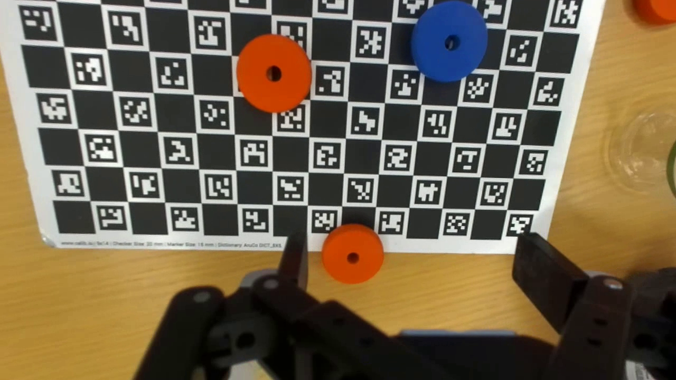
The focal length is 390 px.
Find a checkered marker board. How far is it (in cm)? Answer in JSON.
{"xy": [448, 245], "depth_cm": 23.9}
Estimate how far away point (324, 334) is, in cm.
8.6
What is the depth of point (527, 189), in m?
0.23
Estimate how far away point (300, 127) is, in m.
0.21
